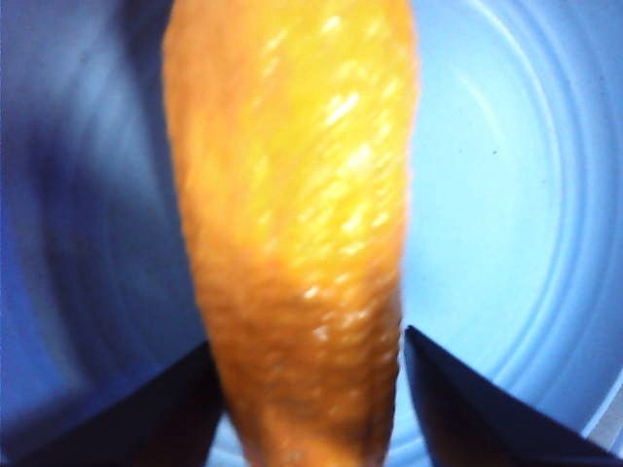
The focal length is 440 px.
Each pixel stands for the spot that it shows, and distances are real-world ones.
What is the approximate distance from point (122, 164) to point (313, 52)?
0.070m

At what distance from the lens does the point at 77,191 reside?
12.0 cm

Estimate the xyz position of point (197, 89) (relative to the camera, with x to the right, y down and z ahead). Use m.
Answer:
(-0.022, -0.026, 0.081)

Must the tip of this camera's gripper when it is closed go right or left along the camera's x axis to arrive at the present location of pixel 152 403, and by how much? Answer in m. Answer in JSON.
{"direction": "left", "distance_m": 0.032}

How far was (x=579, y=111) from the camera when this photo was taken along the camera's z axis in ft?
0.512

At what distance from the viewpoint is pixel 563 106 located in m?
0.156

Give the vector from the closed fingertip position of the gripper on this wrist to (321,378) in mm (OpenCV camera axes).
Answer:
(0, 2, -28)

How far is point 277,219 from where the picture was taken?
0.084 meters

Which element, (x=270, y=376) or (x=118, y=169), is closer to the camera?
(x=270, y=376)

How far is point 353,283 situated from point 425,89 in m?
0.083

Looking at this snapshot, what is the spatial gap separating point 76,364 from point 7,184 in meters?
0.051

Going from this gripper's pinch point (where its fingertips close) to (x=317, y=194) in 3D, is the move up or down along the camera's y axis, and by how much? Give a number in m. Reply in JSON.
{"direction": "up", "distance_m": 0.037}

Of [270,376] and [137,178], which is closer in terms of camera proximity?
[270,376]

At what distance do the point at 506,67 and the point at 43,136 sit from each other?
0.140m

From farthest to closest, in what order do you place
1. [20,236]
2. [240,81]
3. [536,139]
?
[536,139] > [20,236] > [240,81]

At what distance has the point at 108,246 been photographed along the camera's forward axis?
12.5 centimetres

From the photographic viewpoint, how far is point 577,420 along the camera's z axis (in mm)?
168

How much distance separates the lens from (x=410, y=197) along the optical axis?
15.3 centimetres

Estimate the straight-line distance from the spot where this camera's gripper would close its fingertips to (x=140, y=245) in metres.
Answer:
0.059

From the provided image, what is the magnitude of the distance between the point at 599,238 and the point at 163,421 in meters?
0.168

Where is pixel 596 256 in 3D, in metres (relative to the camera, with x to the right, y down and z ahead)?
(0.108, 0.009, 0.173)

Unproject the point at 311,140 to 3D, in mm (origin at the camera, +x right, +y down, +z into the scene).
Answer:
(-1, -17, 81)

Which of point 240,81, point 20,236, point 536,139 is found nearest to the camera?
point 240,81

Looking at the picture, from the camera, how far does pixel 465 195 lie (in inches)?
6.20

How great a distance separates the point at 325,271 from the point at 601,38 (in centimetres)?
12.9

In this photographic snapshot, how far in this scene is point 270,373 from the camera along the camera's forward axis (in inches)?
3.77

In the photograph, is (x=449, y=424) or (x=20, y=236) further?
(x=20, y=236)
